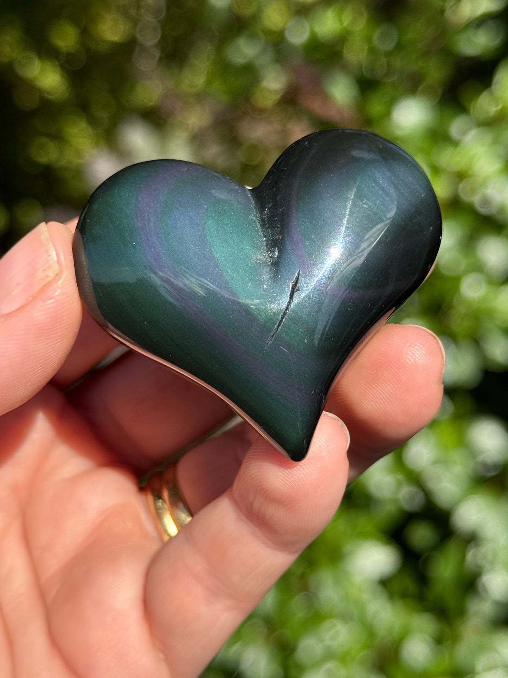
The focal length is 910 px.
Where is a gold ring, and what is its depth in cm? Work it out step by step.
Pixel: (166, 503)
Opposite edges: (161, 471), (173, 536)
Size in pixels = √((173 - 161)² + (536 - 471)²) = 66 px
Physical size ≈ 1.1 cm
Distance = focal length × physical size / size in pixels = 910 × 1.1 / 66 = 15.2 cm
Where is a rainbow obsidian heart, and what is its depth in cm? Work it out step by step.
Pixel: (261, 268)
Opposite edges: (85, 300), (440, 235)
Size in pixels = √((440 - 85)² + (300 - 235)²) = 361 px
Physical size ≈ 5.2 cm
Distance = focal length × physical size / size in pixels = 910 × 5.2 / 361 = 13.1 cm
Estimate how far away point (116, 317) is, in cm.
13.0
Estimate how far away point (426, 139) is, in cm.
15.9
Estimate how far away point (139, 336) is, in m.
0.131
